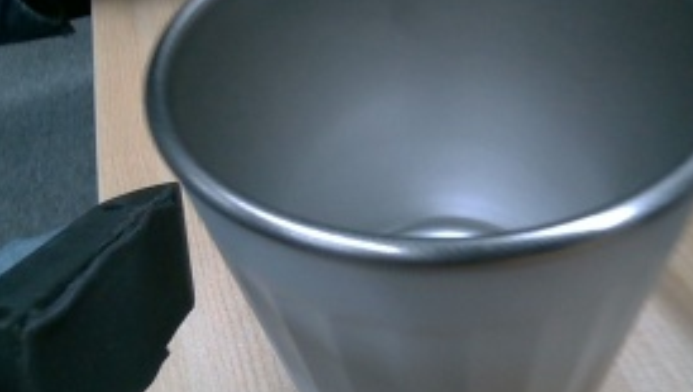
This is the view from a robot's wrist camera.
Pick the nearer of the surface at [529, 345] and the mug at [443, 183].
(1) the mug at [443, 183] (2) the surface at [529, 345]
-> (2)
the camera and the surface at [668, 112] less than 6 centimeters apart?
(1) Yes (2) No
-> (2)
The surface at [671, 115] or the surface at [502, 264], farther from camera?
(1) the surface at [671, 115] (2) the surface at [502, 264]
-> (1)
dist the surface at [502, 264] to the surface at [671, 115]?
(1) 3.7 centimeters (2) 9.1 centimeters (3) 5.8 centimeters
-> (3)
